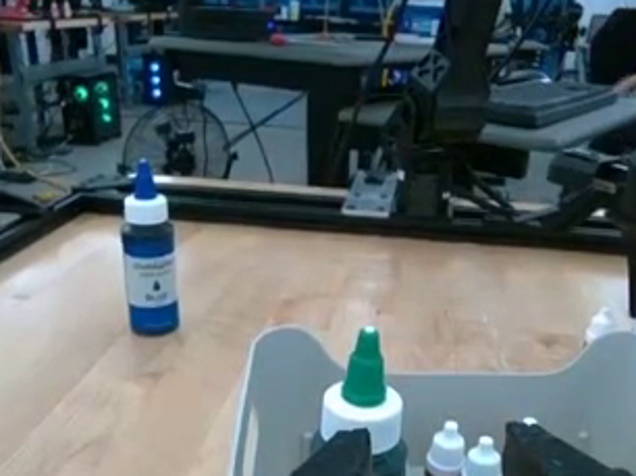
Prompt: Does a 7 centimeters opening suffice to grasp the blue-topped bottle located at <148, 231> across its width?
Response: Yep

Prompt: How far does the camera sit from the blue-topped bottle located at <148, 231>?
Response: Roughly 43.1 centimeters from the viewpoint.

Prompt: Looking at this picture, how long is the blue-topped bottle located at <148, 231>?
Response: Around 11.4 centimeters long.

